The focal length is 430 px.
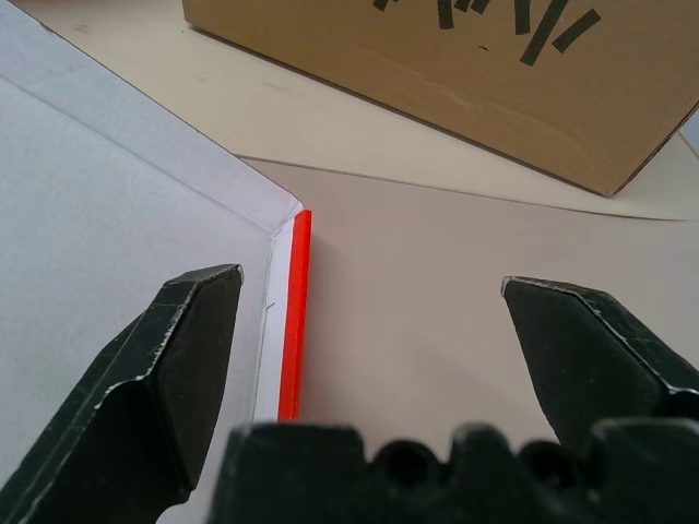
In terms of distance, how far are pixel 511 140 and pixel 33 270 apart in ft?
0.843

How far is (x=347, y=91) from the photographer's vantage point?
321 mm

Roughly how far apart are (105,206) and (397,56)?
0.644 ft

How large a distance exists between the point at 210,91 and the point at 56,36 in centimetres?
14.8

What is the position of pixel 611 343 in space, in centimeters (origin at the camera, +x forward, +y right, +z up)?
(6.7, 4.1, -1.3)

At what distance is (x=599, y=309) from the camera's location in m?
0.072

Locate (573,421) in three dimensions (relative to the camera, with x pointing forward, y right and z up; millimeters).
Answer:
(76, 40, -29)

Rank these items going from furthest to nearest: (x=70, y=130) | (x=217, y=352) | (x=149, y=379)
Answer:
(x=70, y=130), (x=217, y=352), (x=149, y=379)

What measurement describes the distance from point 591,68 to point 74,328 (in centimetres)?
26.6

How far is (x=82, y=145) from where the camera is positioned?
15.4cm

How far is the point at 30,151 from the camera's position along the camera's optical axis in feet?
0.458

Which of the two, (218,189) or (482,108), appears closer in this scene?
(218,189)

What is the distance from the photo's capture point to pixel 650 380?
0.060 m

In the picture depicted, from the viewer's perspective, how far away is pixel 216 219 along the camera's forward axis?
0.176 meters

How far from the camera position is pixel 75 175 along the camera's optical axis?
0.145 meters

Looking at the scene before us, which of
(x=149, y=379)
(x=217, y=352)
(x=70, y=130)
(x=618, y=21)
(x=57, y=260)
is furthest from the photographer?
(x=618, y=21)

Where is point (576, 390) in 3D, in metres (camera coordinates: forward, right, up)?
(0.075, 0.040, -0.023)

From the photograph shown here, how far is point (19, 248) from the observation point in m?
0.117

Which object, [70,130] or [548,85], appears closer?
[70,130]

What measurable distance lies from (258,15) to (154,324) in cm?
27.4

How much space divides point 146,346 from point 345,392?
113mm

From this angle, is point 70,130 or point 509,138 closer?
point 70,130

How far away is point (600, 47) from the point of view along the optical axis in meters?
0.225
